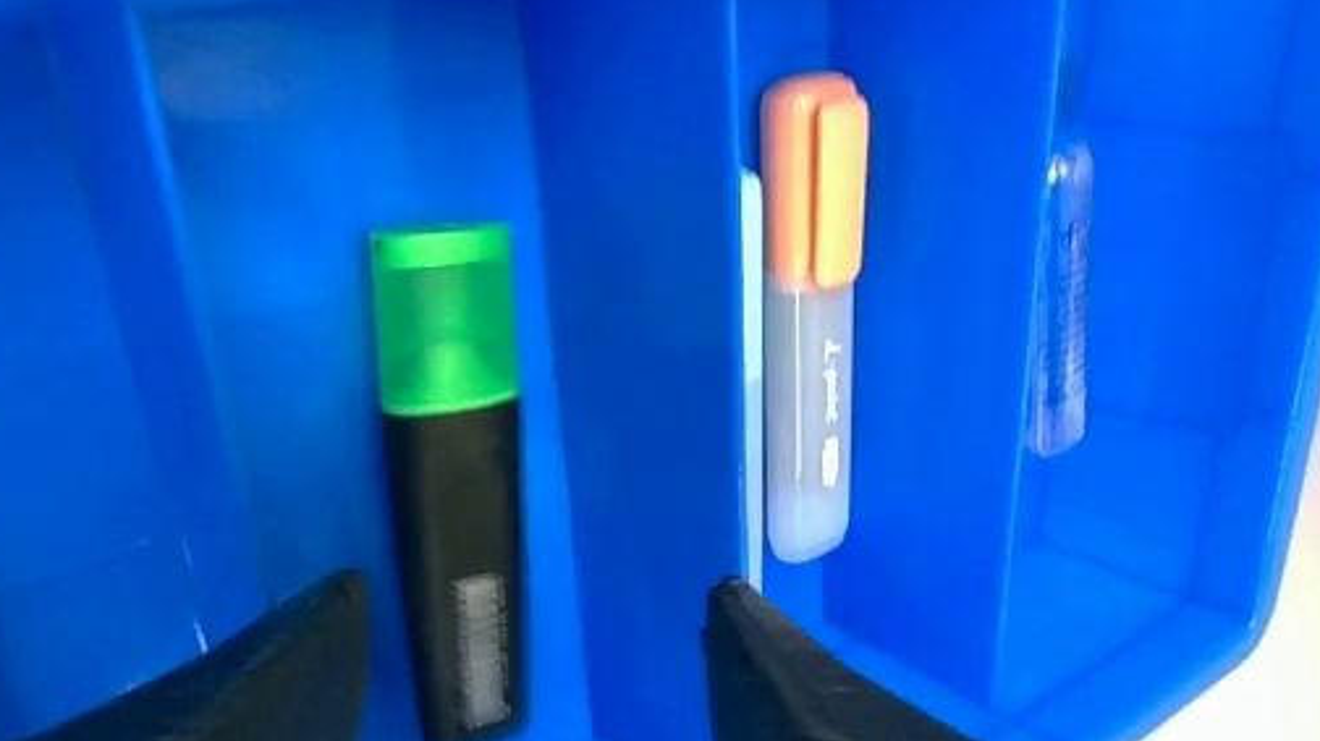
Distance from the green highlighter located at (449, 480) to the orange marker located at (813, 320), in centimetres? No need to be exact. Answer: 10
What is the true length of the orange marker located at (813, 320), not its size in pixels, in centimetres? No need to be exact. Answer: 12
